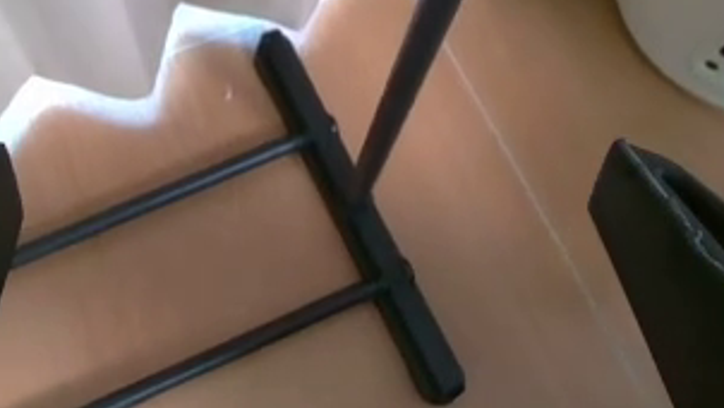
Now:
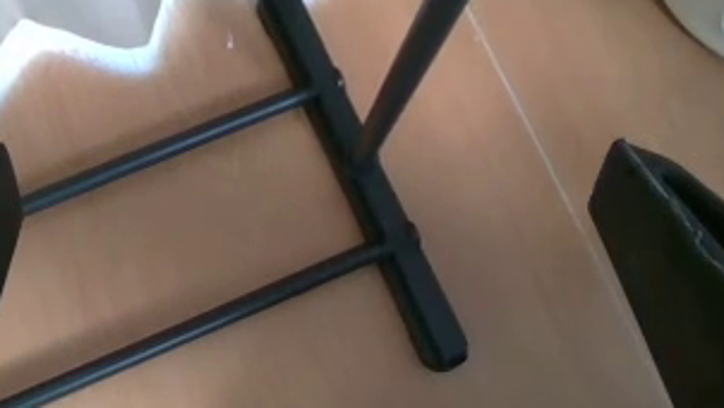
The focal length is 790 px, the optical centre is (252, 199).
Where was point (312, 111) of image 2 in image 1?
[308, 156]
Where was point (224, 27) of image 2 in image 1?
[222, 80]
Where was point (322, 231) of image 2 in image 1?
[319, 270]
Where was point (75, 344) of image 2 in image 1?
[81, 384]
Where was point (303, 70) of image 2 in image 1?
[298, 117]
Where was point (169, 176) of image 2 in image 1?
[171, 221]
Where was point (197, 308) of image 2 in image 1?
[200, 347]
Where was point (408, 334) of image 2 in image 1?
[406, 369]
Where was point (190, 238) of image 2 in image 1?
[192, 280]
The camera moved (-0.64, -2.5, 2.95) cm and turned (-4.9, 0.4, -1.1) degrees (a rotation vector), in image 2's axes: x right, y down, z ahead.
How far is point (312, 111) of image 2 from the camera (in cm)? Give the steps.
Match in image 1: (308, 156)
Lens distortion: small
Corrected for the turn = (308, 156) rotated by (4.9, -0.4, 1.1) degrees = (304, 89)
Parallax in y = 89 - 111 = -22 px
Pixels from centre = 89 - 199 = -110 px
Depth = (focal length · move down - pixels from centre · move ahead) / parallax = (790 · (-2.5) - (-110) · 2.95) / (-22) = (-1975 - (-324.5)) / (-22) = -1650.5 / (-22) = 75.0 cm
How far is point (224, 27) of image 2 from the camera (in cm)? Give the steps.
Match in image 1: (222, 80)
Lens distortion: small
Corrected for the turn = (222, 80) rotated by (4.9, -0.4, 1.1) degrees = (219, 9)
Parallax in y = 9 - 27 = -18 px
Pixels from centre = 9 - 199 = -190 px
Depth = (focal length · move down - pixels from centre · move ahead) / parallax = (790 · (-2.5) - (-190) · 2.95) / (-18) = (-1975 - (-560.5)) / (-18) = -1414.5 / (-18) = 78.6 cm
